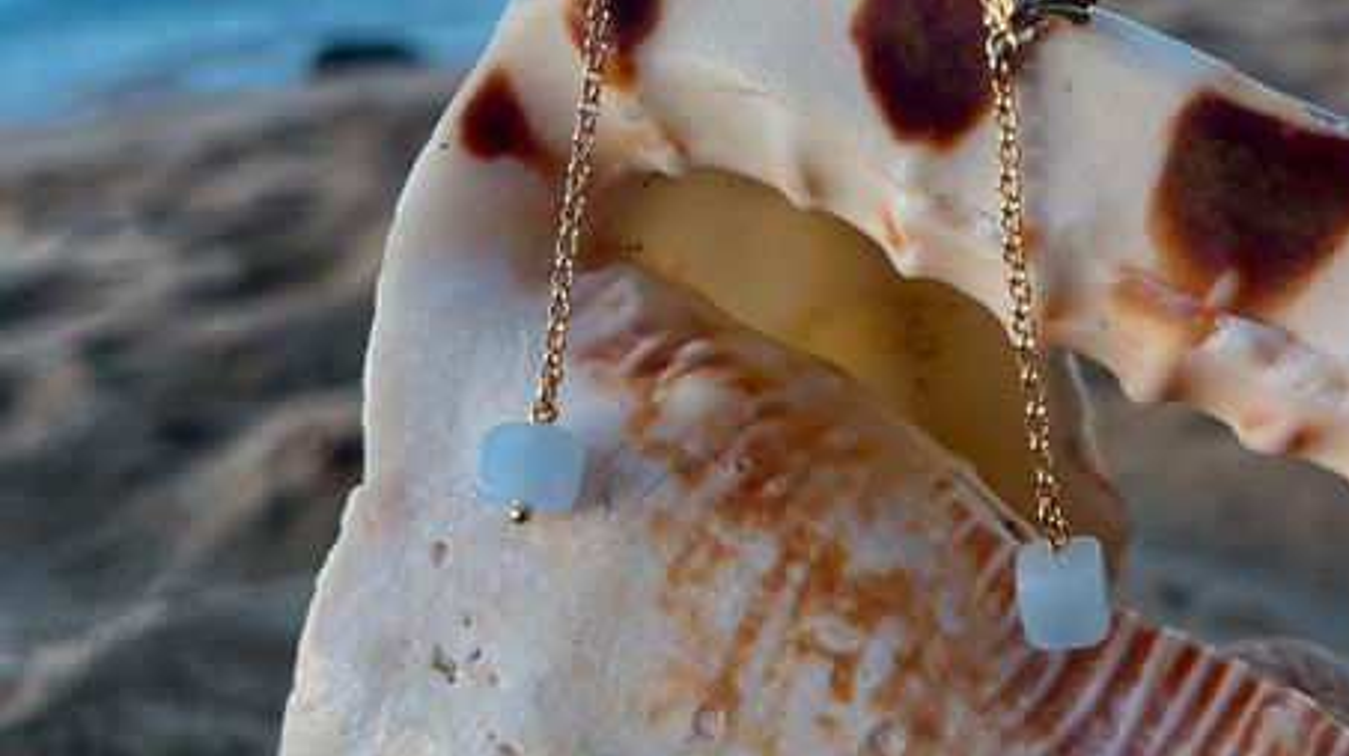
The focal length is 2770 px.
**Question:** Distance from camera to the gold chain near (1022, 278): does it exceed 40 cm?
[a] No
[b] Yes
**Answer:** [a] No

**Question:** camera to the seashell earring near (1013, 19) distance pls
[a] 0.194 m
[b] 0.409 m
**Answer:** [a] 0.194 m

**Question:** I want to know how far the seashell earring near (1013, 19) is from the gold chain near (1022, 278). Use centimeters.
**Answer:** 1.8 cm

